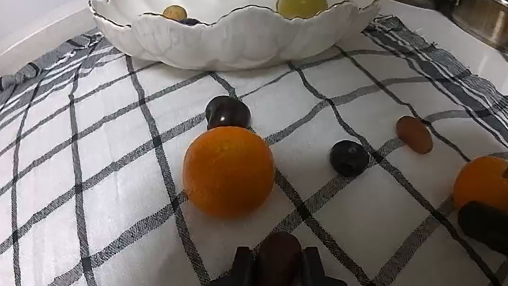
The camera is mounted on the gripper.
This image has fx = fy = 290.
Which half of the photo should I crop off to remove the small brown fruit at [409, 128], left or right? right
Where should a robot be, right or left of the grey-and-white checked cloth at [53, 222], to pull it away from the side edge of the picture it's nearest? right
